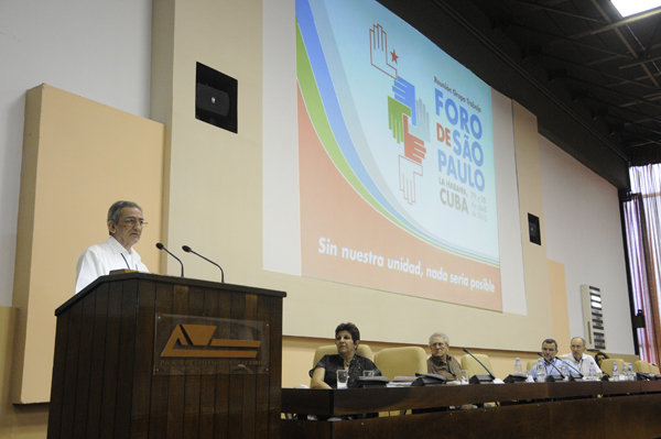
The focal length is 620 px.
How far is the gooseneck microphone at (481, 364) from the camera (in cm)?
326.9
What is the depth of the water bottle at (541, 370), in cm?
406.2
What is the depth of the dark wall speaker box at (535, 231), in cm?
769.9
